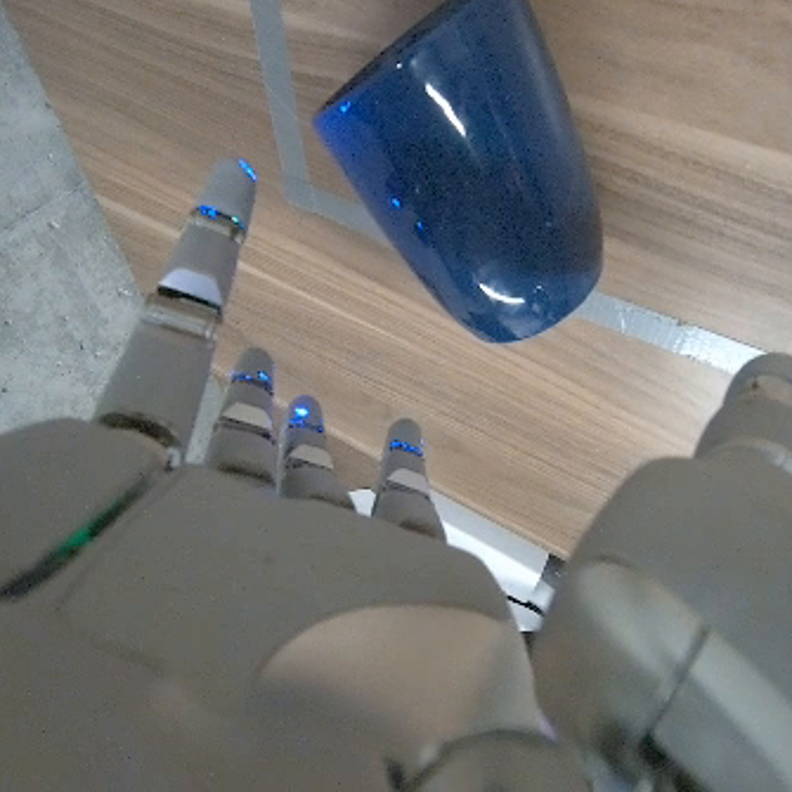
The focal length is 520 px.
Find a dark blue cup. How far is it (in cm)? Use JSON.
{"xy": [443, 128], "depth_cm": 16.7}
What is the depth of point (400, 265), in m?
0.318
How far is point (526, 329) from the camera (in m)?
0.207
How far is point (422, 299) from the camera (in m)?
0.327
